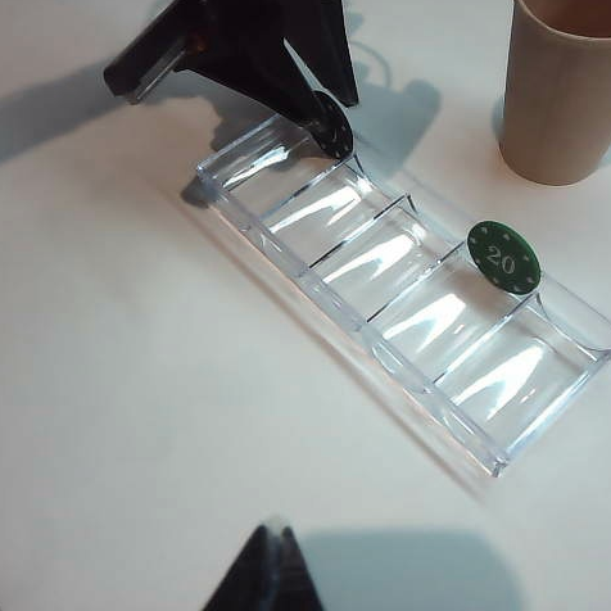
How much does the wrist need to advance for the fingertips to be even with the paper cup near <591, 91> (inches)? 8.0 in
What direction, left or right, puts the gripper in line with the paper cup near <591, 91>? right
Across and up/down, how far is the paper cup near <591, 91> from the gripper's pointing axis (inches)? 4.6 in right / 1.0 in up
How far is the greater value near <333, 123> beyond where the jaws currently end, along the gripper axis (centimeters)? 24.5 cm
